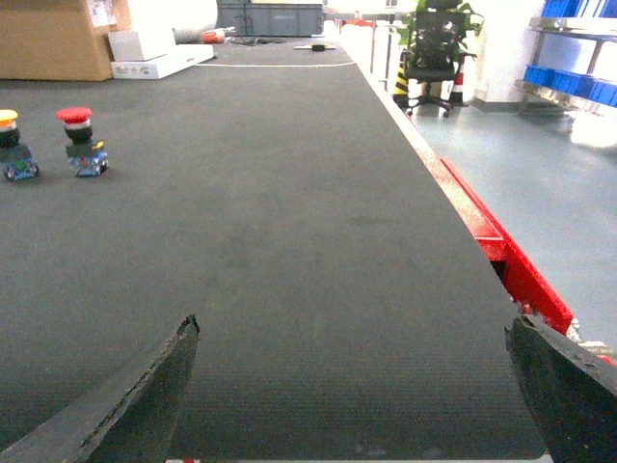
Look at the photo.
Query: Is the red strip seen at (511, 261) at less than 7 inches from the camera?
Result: No
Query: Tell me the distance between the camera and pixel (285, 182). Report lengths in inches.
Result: 19.3 inches
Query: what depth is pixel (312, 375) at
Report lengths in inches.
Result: 9.8 inches
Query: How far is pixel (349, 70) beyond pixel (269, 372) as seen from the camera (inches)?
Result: 42.1 inches
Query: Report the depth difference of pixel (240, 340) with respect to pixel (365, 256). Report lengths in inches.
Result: -3.3 inches
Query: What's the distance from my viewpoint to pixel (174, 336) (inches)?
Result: 3.5 inches
